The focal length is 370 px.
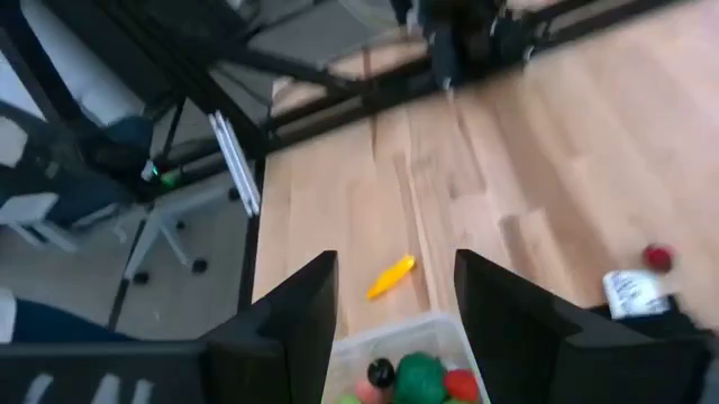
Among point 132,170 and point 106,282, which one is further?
point 106,282

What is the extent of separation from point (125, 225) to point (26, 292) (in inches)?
51.26

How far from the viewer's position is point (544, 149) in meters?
0.412

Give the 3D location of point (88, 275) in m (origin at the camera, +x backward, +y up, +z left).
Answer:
(-2.020, -0.405, 1.567)

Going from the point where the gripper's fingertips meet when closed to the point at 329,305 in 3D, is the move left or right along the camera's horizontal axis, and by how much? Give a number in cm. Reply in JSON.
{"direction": "left", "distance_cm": 2.0}

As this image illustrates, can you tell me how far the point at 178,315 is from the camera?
160.7cm

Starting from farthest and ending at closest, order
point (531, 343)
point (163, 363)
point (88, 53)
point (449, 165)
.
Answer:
point (88, 53) → point (449, 165) → point (531, 343) → point (163, 363)

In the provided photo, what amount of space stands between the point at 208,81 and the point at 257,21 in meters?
2.936

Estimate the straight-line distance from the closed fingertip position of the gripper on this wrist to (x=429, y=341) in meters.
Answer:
0.224

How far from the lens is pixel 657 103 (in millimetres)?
387

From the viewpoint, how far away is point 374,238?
441 mm

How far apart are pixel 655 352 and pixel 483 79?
51.7 cm

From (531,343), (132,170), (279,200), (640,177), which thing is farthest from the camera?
(132,170)

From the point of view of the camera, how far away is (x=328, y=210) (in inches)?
19.38

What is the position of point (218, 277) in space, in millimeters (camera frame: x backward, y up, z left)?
(-1630, -334, 668)

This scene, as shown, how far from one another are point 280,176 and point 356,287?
0.785ft

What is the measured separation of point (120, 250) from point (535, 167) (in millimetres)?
2276

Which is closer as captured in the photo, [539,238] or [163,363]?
[163,363]

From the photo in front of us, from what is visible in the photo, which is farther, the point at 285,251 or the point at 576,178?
the point at 285,251

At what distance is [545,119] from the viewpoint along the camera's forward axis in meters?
0.432

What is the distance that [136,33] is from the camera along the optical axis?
41.0 centimetres

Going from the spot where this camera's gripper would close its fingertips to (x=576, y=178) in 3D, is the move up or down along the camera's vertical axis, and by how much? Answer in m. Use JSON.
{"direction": "up", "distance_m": 0.044}

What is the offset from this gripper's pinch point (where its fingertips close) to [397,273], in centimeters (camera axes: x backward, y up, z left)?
(-28.5, -5.7, -2.2)

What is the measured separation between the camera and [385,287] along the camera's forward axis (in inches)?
15.58

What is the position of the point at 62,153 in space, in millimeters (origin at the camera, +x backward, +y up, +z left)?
(-542, 76, 460)

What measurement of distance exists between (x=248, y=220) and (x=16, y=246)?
3009mm

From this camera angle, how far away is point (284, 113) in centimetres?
60.6
